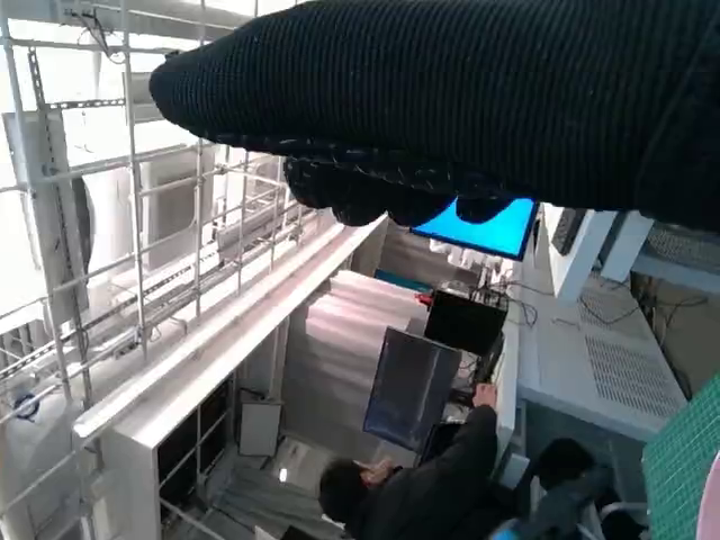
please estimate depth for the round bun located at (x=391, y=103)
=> Not found
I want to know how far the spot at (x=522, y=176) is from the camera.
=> ~62 millimeters
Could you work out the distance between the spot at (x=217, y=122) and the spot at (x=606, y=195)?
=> ~61 millimeters
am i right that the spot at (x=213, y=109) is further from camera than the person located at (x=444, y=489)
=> No
